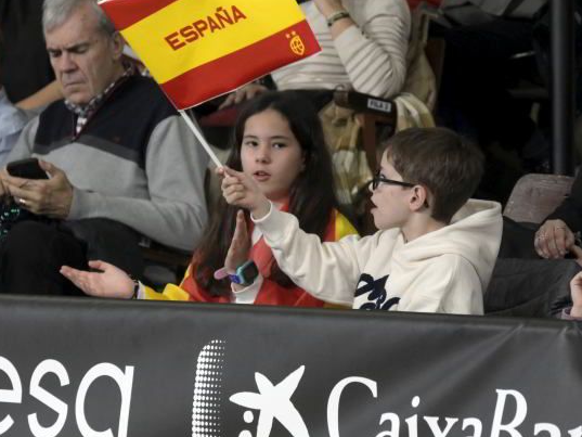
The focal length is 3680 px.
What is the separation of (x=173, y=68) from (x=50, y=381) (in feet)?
7.00

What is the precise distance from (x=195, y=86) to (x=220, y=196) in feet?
3.60

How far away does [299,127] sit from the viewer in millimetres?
10726

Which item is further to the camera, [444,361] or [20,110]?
[20,110]

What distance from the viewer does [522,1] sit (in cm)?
1382

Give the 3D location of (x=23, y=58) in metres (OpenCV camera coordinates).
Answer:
(-1.12, -0.67, 15.32)

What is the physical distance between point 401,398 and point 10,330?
3.43 feet

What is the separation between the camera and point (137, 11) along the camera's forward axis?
31.4 feet

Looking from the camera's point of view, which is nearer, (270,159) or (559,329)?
(559,329)

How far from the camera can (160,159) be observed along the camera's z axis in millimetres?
12681

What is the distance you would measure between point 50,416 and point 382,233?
8.21 feet

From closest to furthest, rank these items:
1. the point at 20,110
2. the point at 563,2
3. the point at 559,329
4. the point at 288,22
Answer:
1. the point at 559,329
2. the point at 288,22
3. the point at 563,2
4. the point at 20,110

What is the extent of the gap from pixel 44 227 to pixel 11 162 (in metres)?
0.60

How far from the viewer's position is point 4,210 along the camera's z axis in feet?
40.3

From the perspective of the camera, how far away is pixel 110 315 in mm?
7569

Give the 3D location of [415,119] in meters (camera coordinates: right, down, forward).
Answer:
(0.44, -0.35, 12.94)

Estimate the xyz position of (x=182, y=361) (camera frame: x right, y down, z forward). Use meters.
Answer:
(-0.22, 0.29, 7.45)

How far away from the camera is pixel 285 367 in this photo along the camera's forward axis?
7.25 m

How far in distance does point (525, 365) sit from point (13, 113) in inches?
285

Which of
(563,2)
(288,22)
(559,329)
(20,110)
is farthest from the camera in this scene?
(20,110)

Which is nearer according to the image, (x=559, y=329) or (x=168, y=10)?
(x=559, y=329)

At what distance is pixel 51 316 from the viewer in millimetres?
7657

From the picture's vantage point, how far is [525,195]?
1166 cm
